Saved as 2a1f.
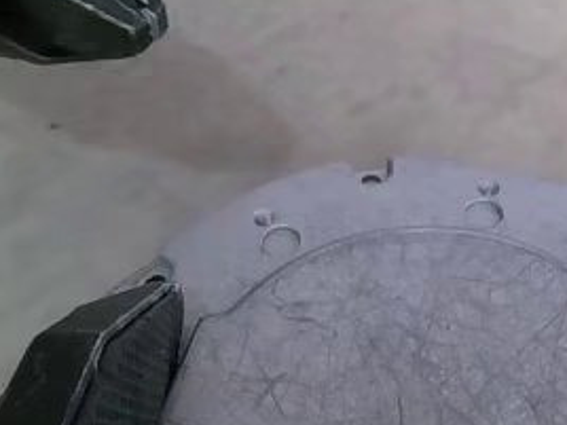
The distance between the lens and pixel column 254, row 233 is 11.1 centimetres.
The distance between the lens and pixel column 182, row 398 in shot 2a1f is 9.3 centimetres.
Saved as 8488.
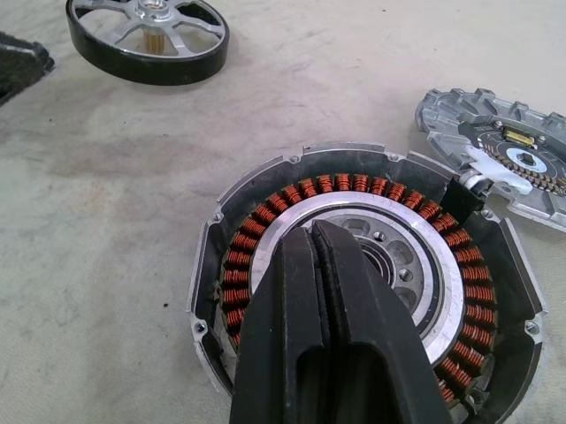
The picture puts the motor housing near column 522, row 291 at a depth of 9.5 centimetres.
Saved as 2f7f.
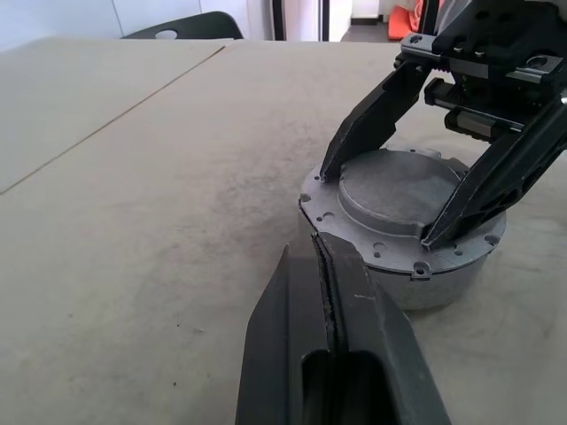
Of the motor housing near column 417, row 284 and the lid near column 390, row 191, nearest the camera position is the motor housing.
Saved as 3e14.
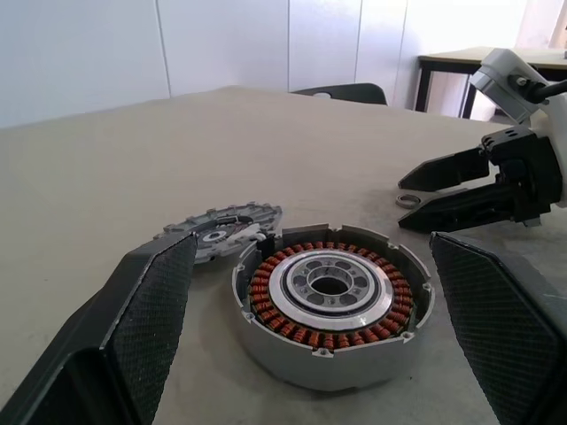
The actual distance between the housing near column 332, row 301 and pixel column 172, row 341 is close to 8.9 centimetres.
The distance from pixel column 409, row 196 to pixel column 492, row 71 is 11.2 centimetres.
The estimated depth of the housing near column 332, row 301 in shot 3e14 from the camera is 15.6 centimetres.
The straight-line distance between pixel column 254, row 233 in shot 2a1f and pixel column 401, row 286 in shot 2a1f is 2.2 centimetres.
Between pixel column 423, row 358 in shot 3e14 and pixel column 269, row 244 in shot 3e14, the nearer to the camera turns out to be pixel column 423, row 358 in shot 3e14.
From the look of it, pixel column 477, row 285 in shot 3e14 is 7.9 centimetres from the camera.
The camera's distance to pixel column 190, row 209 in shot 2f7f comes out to 21.0 centimetres.
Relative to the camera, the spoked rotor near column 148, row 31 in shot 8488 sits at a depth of 18.0 centimetres.
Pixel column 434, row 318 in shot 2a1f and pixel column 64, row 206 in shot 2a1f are 7.3 centimetres apart.
